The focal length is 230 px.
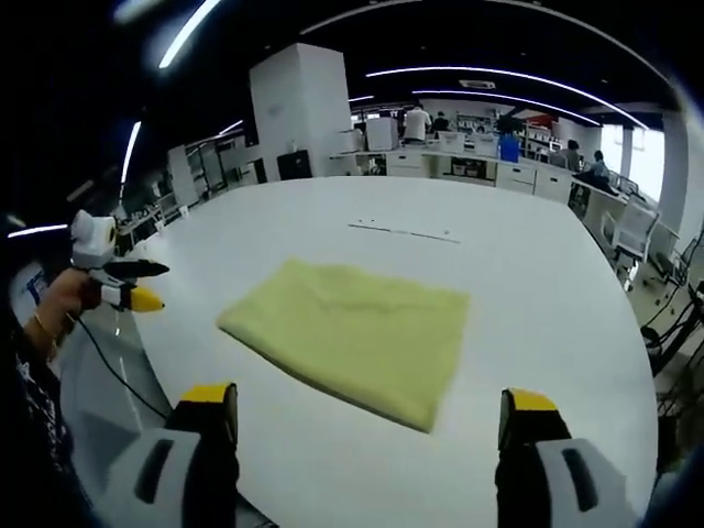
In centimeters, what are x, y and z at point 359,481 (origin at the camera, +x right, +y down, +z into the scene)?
(-0.4, 18.3, 15.4)

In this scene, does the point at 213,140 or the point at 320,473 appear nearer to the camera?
the point at 320,473

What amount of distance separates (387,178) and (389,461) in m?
1.13

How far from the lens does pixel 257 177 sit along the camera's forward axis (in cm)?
314.6

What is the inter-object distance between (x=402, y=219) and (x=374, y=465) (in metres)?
0.56

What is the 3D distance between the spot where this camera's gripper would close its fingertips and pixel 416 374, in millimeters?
136

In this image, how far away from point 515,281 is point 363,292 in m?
0.27

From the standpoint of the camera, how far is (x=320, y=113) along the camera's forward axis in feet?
7.83

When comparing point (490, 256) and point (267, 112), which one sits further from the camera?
point (267, 112)

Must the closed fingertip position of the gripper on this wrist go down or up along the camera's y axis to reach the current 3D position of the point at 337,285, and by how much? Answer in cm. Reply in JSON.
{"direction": "up", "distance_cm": 4.8}

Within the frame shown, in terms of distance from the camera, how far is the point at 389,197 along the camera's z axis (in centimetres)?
78.6

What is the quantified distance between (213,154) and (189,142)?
896 millimetres

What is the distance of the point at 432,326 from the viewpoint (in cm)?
29.7

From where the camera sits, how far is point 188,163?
4.31m

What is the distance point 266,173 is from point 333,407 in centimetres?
351.1

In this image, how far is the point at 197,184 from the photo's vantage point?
15.561ft

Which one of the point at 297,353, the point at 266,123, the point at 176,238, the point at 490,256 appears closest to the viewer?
the point at 297,353

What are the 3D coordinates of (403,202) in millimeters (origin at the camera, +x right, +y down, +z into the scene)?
(129, -257, 722)

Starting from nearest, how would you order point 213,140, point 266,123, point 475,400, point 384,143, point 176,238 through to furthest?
1. point 475,400
2. point 176,238
3. point 384,143
4. point 266,123
5. point 213,140

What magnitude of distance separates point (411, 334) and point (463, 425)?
0.14 m

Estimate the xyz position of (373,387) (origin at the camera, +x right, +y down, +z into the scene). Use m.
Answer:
(0.011, 0.118, 0.238)

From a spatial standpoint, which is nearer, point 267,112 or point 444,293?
point 444,293

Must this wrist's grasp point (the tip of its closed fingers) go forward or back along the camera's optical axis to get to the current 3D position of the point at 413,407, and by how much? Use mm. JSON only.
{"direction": "forward", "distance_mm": 85}

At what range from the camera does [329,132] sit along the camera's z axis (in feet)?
8.59

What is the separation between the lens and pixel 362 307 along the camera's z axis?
0.34 metres

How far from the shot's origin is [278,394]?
0.24m

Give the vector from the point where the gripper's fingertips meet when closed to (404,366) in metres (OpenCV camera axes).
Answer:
(0.036, 0.045, 0.128)
